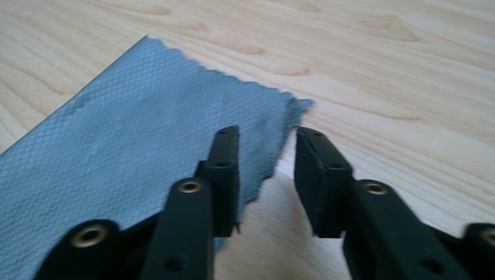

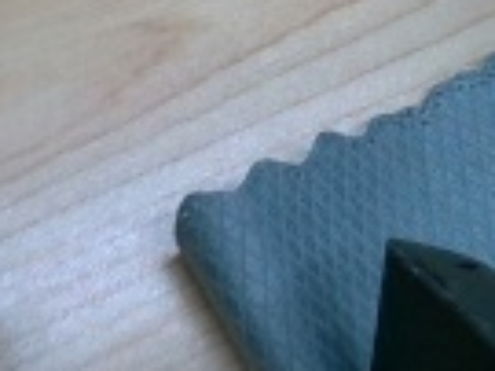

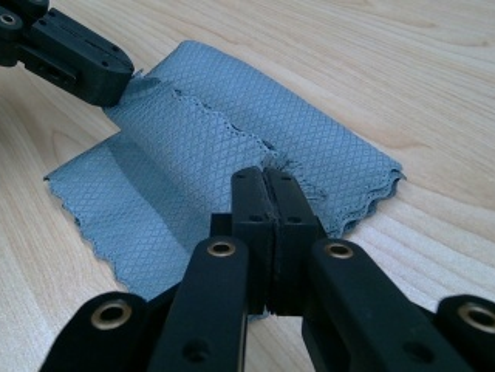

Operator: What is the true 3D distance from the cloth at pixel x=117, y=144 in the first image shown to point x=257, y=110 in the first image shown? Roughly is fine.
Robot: 8 cm
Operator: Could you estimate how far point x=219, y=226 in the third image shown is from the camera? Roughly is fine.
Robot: 8 cm
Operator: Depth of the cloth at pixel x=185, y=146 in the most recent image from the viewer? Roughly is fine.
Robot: 12 cm
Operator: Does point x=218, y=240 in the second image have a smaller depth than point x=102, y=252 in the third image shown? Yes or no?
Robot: yes
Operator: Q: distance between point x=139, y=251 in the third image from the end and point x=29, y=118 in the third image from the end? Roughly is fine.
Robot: 14 cm
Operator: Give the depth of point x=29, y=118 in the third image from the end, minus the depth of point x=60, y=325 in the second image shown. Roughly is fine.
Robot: 4 cm
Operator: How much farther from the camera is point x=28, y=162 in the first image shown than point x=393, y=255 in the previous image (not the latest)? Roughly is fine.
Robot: 4 cm
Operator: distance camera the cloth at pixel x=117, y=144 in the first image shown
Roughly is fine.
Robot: 14 cm
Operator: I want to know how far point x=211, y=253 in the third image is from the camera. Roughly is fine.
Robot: 7 cm
